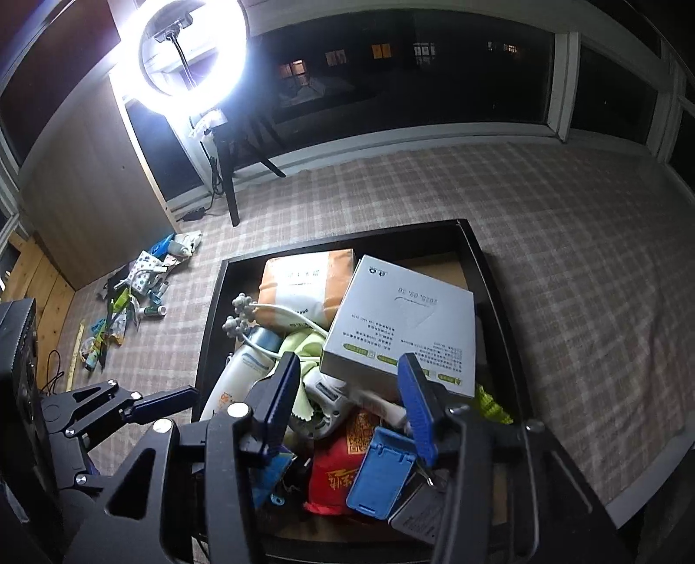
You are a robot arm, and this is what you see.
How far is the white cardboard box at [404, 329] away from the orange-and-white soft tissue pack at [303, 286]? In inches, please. 4.8 inches
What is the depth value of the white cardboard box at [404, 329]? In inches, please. 8.1 inches
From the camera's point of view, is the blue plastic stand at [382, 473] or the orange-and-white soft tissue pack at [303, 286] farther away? the orange-and-white soft tissue pack
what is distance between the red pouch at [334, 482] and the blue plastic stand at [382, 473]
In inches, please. 1.6 inches
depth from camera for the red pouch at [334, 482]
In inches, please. 6.7 inches
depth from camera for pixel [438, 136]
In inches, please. 19.8 inches
